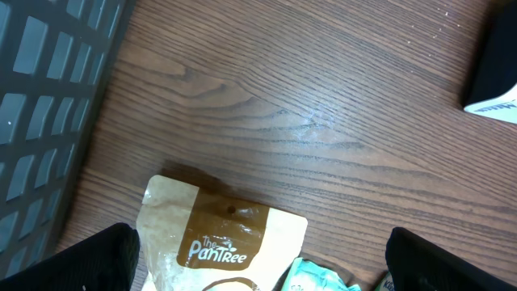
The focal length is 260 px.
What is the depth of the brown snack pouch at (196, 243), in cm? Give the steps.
Physical size ~ 14.3 cm
Edge pixels: (136, 226), (285, 269)
Size in pixels = sqrt((285 - 136)**2 + (269 - 226)**2) = 155 px
Distance = focal length * physical size / size in pixels = 260 * 14.3 / 155 = 24.0 cm
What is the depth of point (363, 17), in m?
0.248
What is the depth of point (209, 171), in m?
0.254
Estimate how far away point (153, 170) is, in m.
0.250
